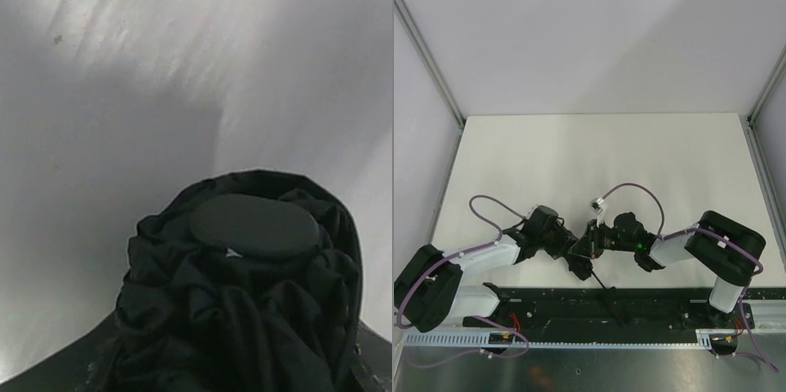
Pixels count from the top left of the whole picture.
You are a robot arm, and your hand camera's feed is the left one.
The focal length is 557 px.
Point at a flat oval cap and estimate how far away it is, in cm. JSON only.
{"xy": [255, 227], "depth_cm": 10.2}
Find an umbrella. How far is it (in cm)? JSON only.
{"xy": [242, 312], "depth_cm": 8.7}
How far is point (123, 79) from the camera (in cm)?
10.9
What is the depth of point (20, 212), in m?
0.112
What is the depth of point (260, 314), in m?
0.088
